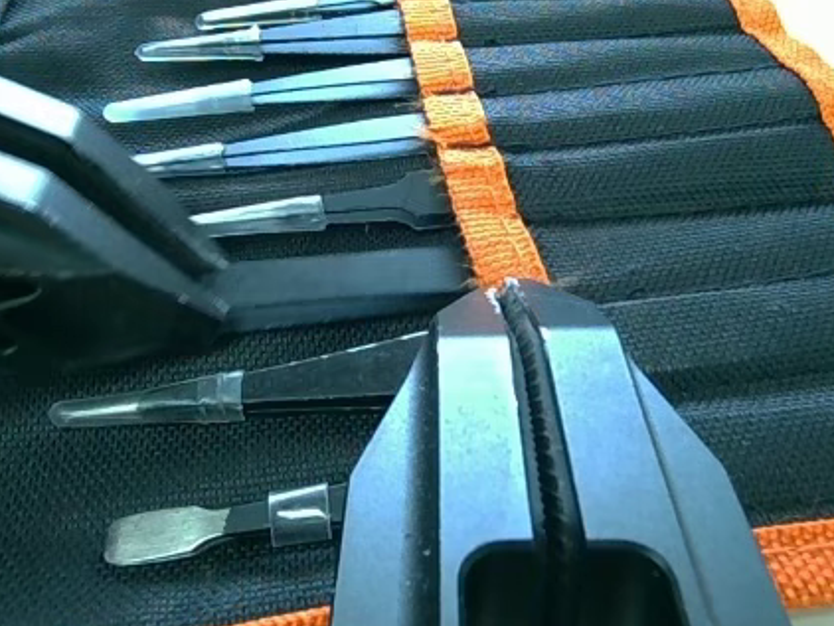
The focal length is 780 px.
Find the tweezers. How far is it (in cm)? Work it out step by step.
Location: (360, 34)
Endpoints: (162, 40), (403, 33)
Apparent size = sqrt((403 - 162)^2 + (40 - 33)^2) = 241 px
Real size ≈ 5.0 cm
Depth = focal length * real size / apparent size = 780 * 5.0 / 241 = 16.2 cm
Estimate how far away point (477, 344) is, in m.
0.080
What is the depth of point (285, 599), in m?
0.086
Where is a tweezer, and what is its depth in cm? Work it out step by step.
Location: (386, 78)
Endpoints: (106, 115), (413, 77)
Apparent size = sqrt((413 - 106)^2 + (115 - 77)^2) = 309 px
Real size ≈ 5.6 cm
Depth = focal length * real size / apparent size = 780 * 5.6 / 309 = 14.1 cm
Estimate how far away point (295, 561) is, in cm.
8.9
